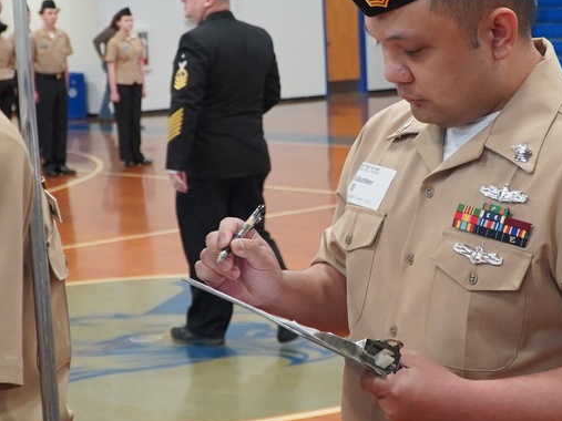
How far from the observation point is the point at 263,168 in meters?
6.39

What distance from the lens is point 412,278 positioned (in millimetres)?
1982

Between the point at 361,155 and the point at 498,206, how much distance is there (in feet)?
1.44

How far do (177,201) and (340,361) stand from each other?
48.7 inches

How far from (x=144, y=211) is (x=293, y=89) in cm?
1232

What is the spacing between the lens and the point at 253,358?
604cm

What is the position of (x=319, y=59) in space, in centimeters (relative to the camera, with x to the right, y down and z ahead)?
(72, -279, 2281)

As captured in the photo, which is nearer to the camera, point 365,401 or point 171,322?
point 365,401

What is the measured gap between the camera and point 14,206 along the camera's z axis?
4.48ft

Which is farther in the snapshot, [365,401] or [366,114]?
[366,114]

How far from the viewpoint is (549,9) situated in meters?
22.2

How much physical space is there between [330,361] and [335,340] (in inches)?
169

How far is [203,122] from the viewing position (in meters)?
6.26

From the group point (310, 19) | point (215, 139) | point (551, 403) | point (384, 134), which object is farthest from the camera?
point (310, 19)

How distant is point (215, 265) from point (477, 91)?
559 mm

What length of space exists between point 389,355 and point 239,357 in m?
4.37

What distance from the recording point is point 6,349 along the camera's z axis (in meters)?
1.38

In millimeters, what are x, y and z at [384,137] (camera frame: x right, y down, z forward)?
(184, -130, 2225)

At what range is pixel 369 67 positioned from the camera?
23.9 m

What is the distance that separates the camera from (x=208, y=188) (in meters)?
6.33

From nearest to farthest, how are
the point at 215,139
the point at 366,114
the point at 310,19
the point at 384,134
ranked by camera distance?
the point at 384,134, the point at 215,139, the point at 366,114, the point at 310,19

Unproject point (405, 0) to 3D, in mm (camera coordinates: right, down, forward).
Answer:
(190, -321, 1894)
